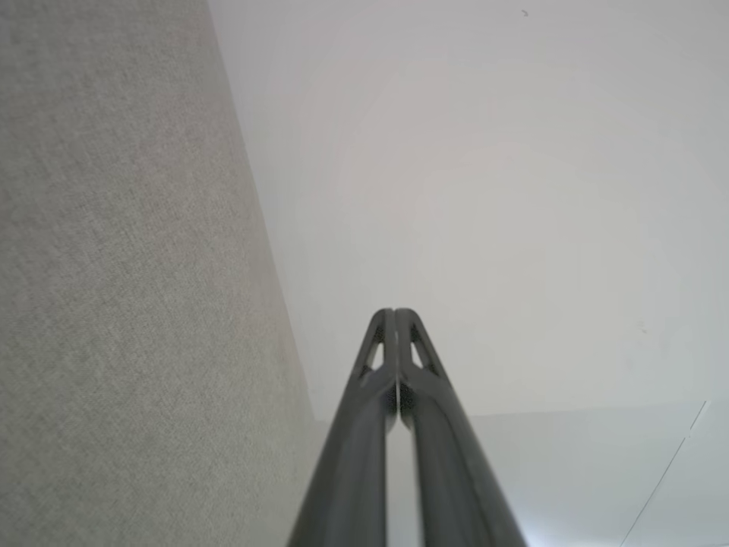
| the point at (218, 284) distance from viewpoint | 30.0 cm. |
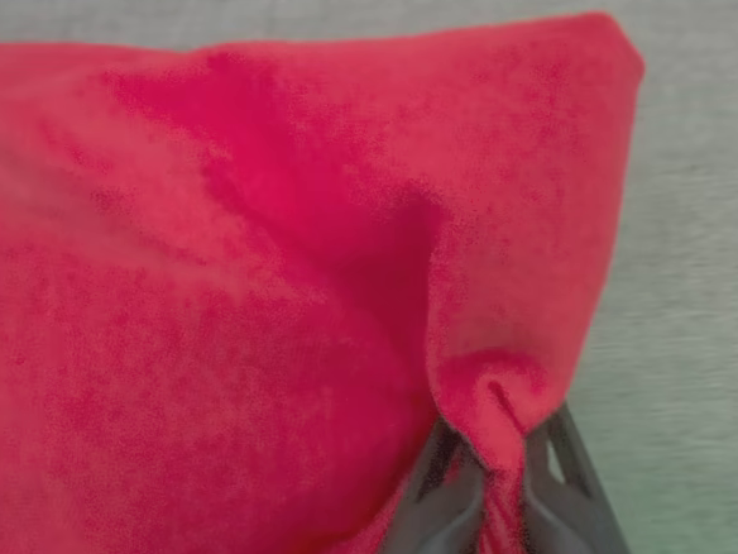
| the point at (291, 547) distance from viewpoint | 10.8 cm. |
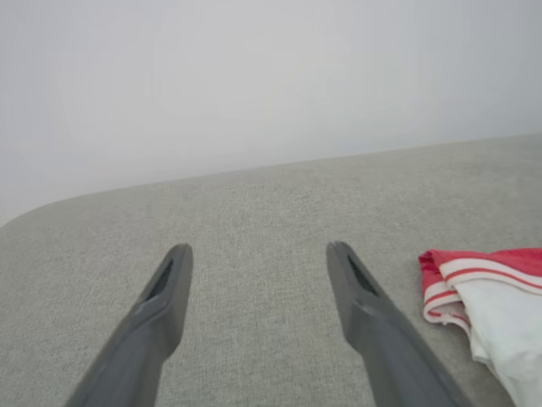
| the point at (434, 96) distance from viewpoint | 59.5 cm. |
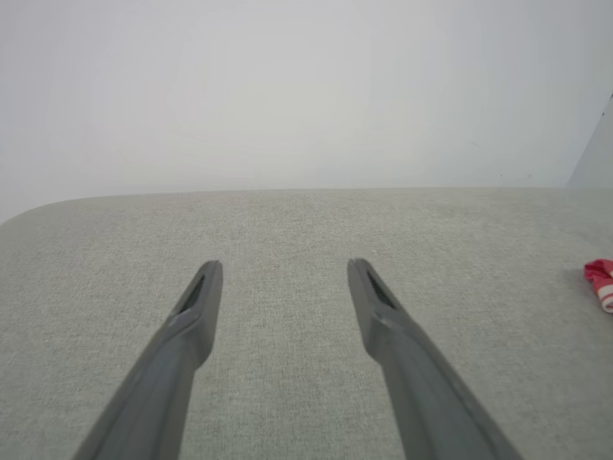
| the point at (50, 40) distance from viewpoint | 42.6 cm. |
